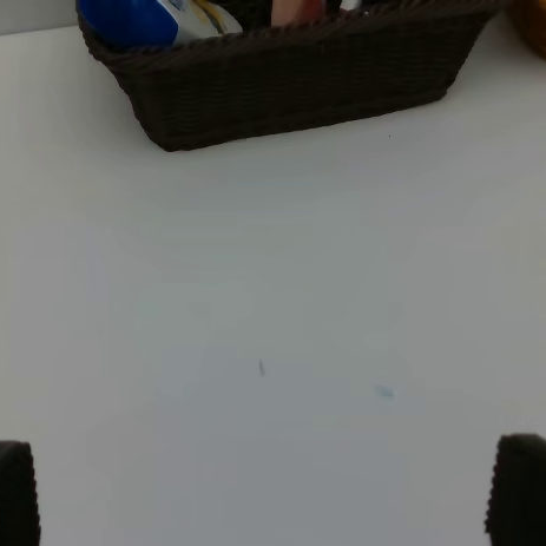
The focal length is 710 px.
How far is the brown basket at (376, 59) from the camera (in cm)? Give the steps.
Physical size: about 24.7 cm
Opposite edges: (120, 84), (474, 42)
Size in pixels = sqrt((474 - 120)^2 + (84 - 42)^2) = 356 px
Depth = focal length * physical size / size in pixels = 710 * 24.7 / 356 = 49.3 cm
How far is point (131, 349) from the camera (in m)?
0.434
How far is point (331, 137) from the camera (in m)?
0.537
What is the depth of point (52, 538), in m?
0.371
